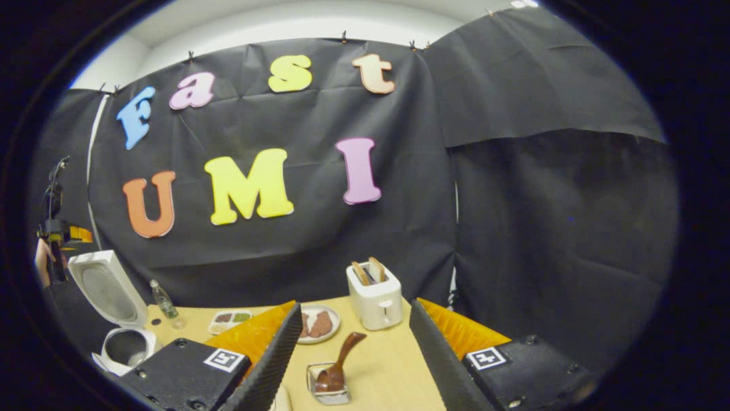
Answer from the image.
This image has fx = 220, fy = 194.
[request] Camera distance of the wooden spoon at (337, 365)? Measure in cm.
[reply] 29.9 centimeters
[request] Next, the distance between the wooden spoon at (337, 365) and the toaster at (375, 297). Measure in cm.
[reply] 23.0 centimeters
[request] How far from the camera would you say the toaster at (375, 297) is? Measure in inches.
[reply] 19.9 inches
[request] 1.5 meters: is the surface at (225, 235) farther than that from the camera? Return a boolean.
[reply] false
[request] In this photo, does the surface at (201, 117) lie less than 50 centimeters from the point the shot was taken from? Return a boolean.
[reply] false
